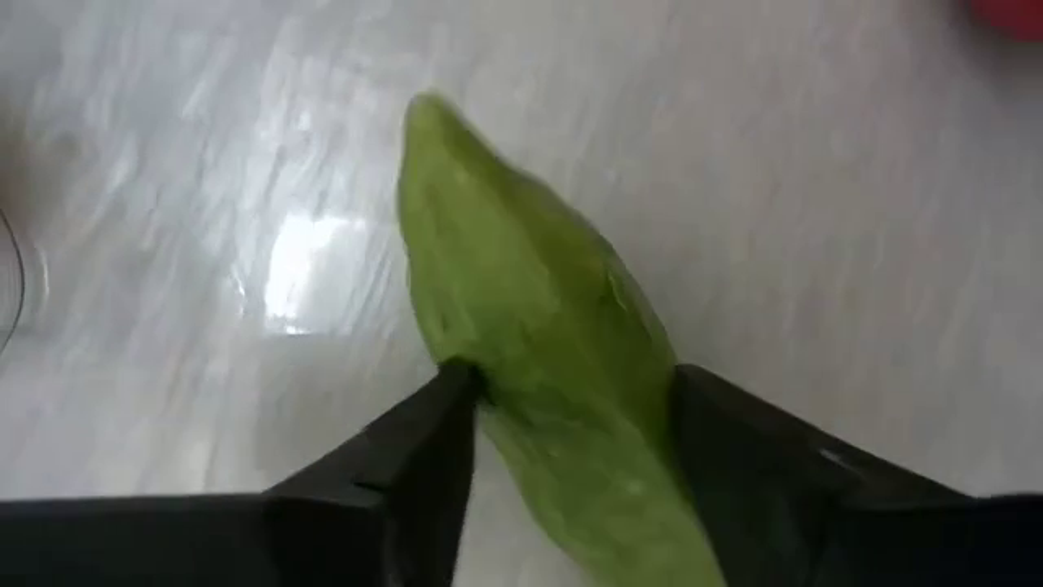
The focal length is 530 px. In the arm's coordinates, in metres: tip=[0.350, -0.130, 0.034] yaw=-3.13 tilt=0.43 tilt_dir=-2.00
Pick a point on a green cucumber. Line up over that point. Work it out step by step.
Green cucumber: at (546, 351)
Going straight down, the gripper lands at: (575, 391)
Offset right in the image ≈ -0.008 m
Offset up in the image ≈ 0.009 m
Image right, in the arm's axes = (cos(yaw), sin(yaw)) = (cos(-3.13), sin(-3.13)) = (-1.000, -0.012)
Image up, in the arm's axes = (-sin(yaw), cos(yaw)) = (0.012, -1.000)
Move = offset right × image right + offset up × image up = -0.008 × (-1.000, -0.012) + 0.009 × (0.012, -1.000) = (0.008, -0.009) m
Goal = tip + move = (0.350, -0.130) + (0.008, -0.009) = (0.358, -0.139) m
Distance to move = √(0.008² + (-0.009)²) = 0.012 m
Lined up before moving (within 0.02 m)? 0.012 < 0.02, so yes
